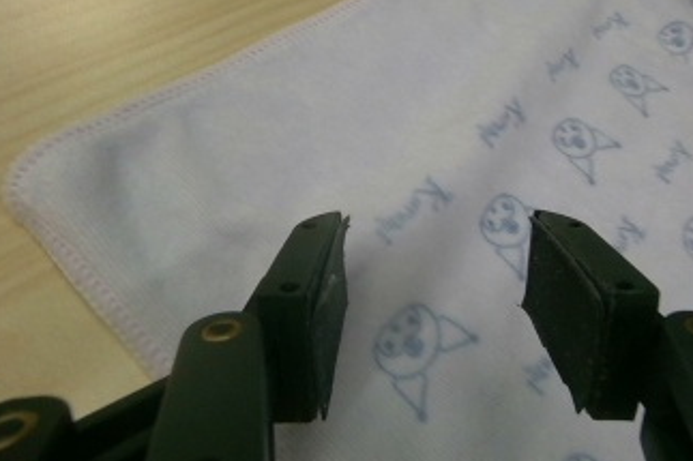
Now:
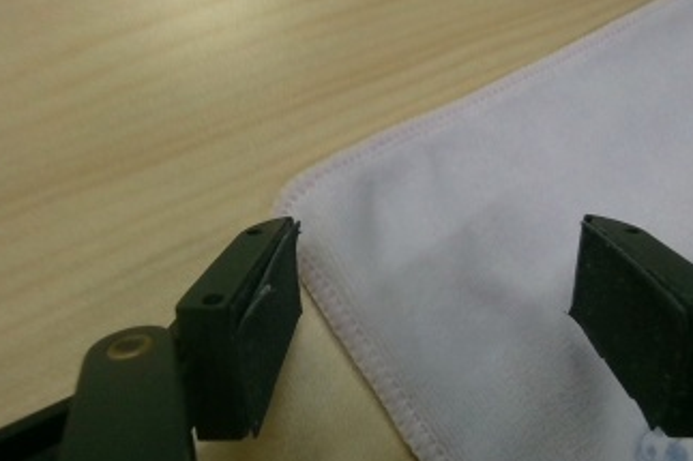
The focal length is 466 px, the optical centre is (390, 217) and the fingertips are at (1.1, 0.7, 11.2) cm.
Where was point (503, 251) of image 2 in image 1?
[255, 194]
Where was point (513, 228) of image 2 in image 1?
[266, 172]
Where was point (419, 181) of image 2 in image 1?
[169, 140]
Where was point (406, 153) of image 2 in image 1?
[155, 117]
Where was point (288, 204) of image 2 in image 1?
[18, 176]
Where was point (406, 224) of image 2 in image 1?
[152, 181]
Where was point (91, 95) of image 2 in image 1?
out of view
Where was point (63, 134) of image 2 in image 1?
out of view
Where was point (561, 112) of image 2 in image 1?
[321, 65]
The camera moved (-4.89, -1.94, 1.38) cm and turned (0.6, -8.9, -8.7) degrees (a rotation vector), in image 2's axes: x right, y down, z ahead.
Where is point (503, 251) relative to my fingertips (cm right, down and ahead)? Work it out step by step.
Same point in image 1: (255, 194)
Lens distortion: small
Without the rotation = (255, 194) rotated by (-0.6, 8.9, 8.7) degrees = (335, 185)
Disparity in x = 335 − 503 = -168 px
Pixels from centre = 335 − 390 = -55 px
Depth = (focal length × move right − pixels from centre × move ahead) / disparity = (466 × (-4.89) − (-55) × 1.38) / (-168) = (-2278.74 − (-75.9)) / (-168) = -2202.84 / (-168) = 13.1 cm
Right of the camera = (x − centre x) × depth / focal length = (503 − 390) × 13.1 / 466 = 3.2 cm
Down from the camera = (y − centre y) × depth / focal length = (251 − 217) × 13.1 / 466 = 1.0 cm
From the fingertips = (right, down, depth) − fingertips = (3.2, 1.0, 13.1) − (1.1, 0.7, 11.2) = (2.1, 0.3, 1.9) cm
If I closed now, would that point be between the fingertips? no
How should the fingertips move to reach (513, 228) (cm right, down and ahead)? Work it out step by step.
Same point in image 1: (266, 172)
Lens distortion: small
Without the rotation = (266, 172) rotated by (-0.6, 8.9, 8.7) degrees = (348, 166)
Disparity in x = 348 − 513 = -165 px
Pixels from centre = 348 − 390 = -42 px
Depth = (focal length × move right − pixels from centre × move ahead) / disparity = (466 × (-4.89) − (-42) × 1.38) / (-165) = (-2278.74 − (-57.96)) / (-165) = -2220.78 / (-165) = 13.5 cm
Right of the camera = (x − centre x) × depth / focal length = (513 − 390) × 13.5 / 466 = 3.6 cm
Down from the camera = (y − centre y) × depth / focal length = (228 − 217) × 13.5 / 466 = 0.3 cm
From the fingertips = (right, down, depth) − fingertips = (3.6, 0.3, 13.5) − (1.1, 0.7, 11.2) = (2.5, -0.4, 2.3) cm
If I closed now, would that point be between the fingertips? no
